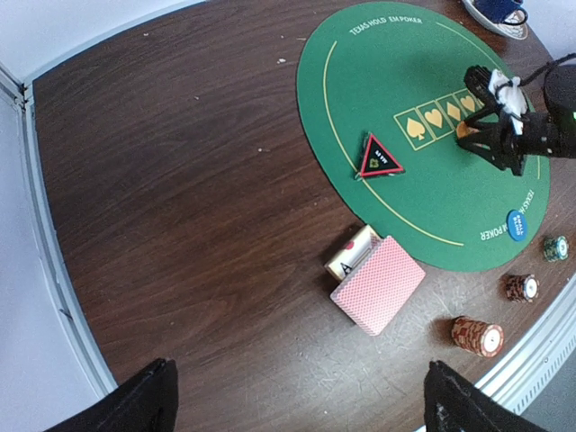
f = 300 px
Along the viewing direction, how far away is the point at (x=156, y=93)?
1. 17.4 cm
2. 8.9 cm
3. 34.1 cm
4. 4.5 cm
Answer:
3. 34.1 cm
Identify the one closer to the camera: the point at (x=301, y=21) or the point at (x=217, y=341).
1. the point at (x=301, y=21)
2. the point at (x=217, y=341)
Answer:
2. the point at (x=217, y=341)
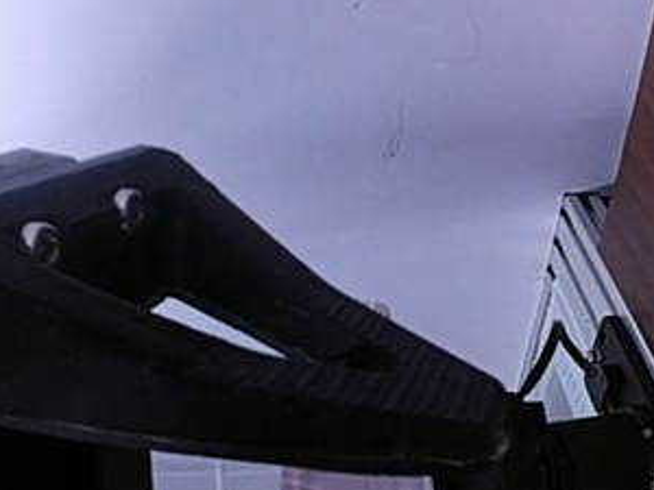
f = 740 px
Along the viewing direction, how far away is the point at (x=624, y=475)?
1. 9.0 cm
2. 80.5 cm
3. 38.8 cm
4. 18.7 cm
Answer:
3. 38.8 cm
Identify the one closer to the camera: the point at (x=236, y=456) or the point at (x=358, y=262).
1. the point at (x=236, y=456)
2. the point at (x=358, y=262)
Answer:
1. the point at (x=236, y=456)
